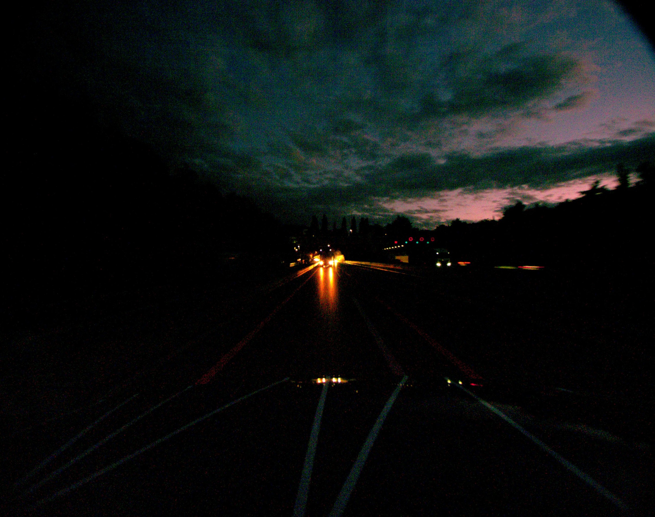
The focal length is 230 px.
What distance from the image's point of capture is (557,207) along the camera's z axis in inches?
1998

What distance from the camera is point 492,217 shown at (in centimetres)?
6701

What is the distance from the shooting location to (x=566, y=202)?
48604 millimetres

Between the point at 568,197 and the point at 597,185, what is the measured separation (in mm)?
6347

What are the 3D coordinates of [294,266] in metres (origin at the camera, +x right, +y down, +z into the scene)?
(-6.49, 1.10, 43.71)

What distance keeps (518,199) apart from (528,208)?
307cm

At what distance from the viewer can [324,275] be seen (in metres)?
23.1

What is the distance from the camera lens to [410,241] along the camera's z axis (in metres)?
76.1

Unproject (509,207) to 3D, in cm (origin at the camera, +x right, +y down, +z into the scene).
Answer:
(4581, -1367, 5837)

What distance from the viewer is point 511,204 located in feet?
188

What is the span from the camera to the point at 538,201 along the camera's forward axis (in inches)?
2025

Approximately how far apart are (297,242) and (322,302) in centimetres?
6864

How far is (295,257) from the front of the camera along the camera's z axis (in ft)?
174

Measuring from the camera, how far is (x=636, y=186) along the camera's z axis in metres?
32.8

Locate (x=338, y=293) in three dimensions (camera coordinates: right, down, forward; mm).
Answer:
(478, 1557, 10970)
